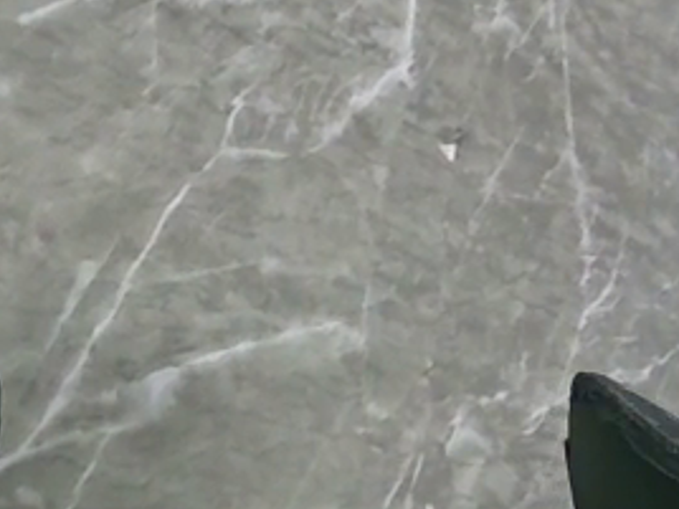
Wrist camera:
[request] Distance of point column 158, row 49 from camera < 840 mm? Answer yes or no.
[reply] Yes.
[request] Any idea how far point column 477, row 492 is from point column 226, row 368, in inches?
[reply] 4.8 in.
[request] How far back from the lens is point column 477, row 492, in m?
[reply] 0.395 m.
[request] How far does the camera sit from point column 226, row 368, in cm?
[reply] 33.9 cm.
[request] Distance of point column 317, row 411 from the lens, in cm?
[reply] 35.7 cm.
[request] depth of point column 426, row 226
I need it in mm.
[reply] 421 mm.
